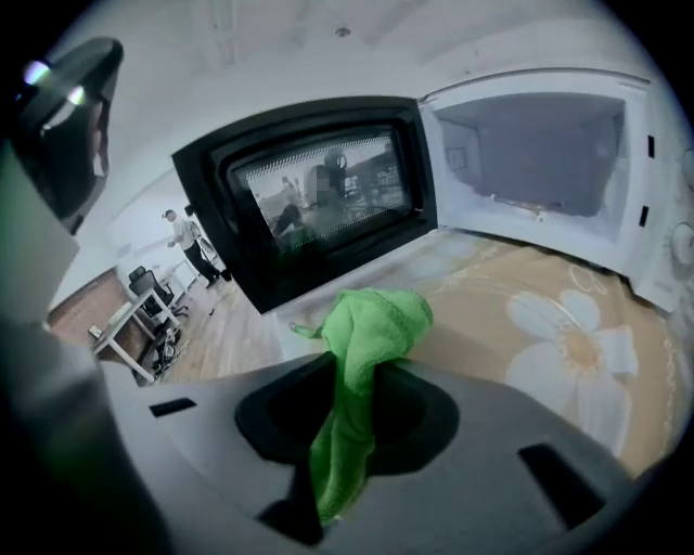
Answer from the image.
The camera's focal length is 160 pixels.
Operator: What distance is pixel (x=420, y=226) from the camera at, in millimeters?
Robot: 264
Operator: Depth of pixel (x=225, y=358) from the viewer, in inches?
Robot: 42.9
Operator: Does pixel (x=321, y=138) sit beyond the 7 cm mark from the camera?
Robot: Yes.
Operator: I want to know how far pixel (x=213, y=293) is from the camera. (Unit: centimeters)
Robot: 236.4
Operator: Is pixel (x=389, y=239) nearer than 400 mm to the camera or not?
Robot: Yes.
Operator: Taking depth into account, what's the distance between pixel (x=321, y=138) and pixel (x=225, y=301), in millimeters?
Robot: 2547
